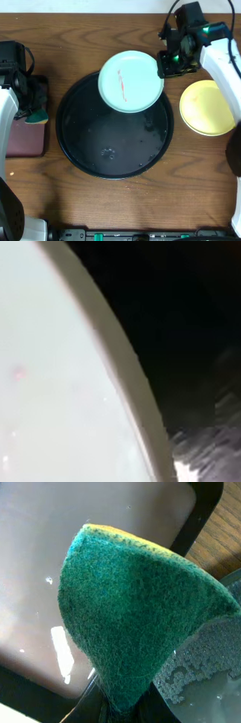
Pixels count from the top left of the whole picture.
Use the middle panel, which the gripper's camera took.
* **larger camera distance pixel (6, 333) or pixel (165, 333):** pixel (165, 333)
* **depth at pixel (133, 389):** 3.5 inches
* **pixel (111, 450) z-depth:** 3.9 inches
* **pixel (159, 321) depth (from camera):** 8.4 inches
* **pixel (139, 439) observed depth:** 3.5 inches
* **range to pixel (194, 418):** 8.5 inches
